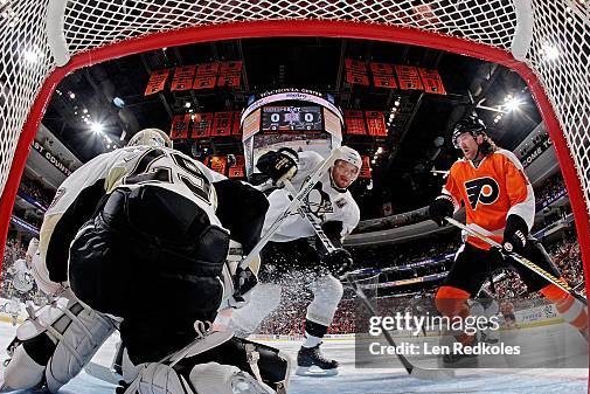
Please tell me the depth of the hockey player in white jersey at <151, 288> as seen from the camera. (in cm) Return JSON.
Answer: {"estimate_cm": 175.3}
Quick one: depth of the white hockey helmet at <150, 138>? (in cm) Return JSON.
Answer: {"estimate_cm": 236.8}
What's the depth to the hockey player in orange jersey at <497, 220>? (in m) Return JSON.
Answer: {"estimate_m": 3.649}
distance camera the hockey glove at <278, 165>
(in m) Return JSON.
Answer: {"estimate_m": 3.088}
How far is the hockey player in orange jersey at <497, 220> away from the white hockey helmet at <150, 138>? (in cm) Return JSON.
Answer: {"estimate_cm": 259.3}
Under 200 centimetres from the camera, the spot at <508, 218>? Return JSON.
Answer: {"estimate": false}
